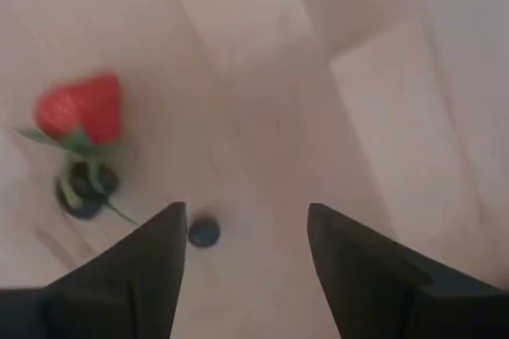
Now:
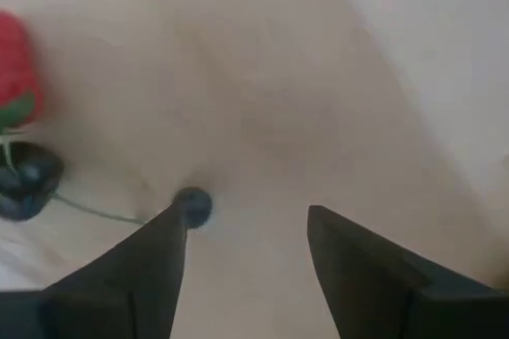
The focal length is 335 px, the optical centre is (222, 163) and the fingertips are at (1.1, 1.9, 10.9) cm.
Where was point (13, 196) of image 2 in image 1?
[84, 199]
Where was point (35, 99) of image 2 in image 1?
[118, 138]
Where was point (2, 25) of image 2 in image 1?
[111, 83]
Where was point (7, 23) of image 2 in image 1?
[114, 81]
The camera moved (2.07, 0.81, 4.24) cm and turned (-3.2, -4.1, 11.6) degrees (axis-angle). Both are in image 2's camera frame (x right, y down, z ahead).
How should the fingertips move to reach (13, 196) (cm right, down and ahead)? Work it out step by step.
In image 1: (84, 199)
Lens distortion: small
Corrected for the turn = (84, 199) rotated by (3.2, 4.1, -11.6) degrees = (120, 203)
Parallax in x = 120 − 13 = 107 px
Pixels from centre = 120 − 222 = -102 px
Depth = (focal length × move right − pixels from centre × move ahead) ÷ parallax = (335 × 2.07 − (-102) × 4.24) ÷ 107 = (693.45 − (-432.48)) ÷ 107 = 1125.93 ÷ 107 = 10.5 cm
Right of the camera = (x − centre x) × depth ÷ focal length = (13 − 222) × 10.5 ÷ 335 = -6.6 cm
Down from the camera = (y − centre y) × depth ÷ focal length = (196 − 163) × 10.5 ÷ 335 = 1.0 cm
From the fingertips = (right, down, depth) − fingertips = (-6.6, 1.0, 10.5) − (1.1, 1.9, 10.9) = (-7.7, -0.9, -0.4) cm
If I closed now, would that point be between the fingertips? no
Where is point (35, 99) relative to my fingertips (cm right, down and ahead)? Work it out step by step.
In image 1: (118, 138)
Lens distortion: small
Corrected for the turn = (118, 138) rotated by (3.2, 4.1, -11.6) degrees = (139, 139)
Parallax in x = 139 − 35 = 104 px
Pixels from centre = 139 − 222 = -83 px
Depth = (focal length × move right − pixels from centre × move ahead) ÷ parallax = (335 × 2.07 − (-83) × 4.24) ÷ 104 = (693.45 − (-351.92)) ÷ 104 = 1045.37 ÷ 104 = 10.1 cm
Right of the camera = (x − centre x) × depth ÷ focal length = (35 − 222) × 10.1 ÷ 335 = -5.6 cm
Down from the camera = (y − centre y) × depth ÷ focal length = (99 − 163) × 10.1 ÷ 335 = -1.9 cm
From the fingertips = (right, down, depth) − fingertips = (-5.6, -1.9, 10.1) − (1.1, 1.9, 10.9) = (-6.7, -3.8, -0.8) cm
If I closed now, would that point be between the fingertips? no
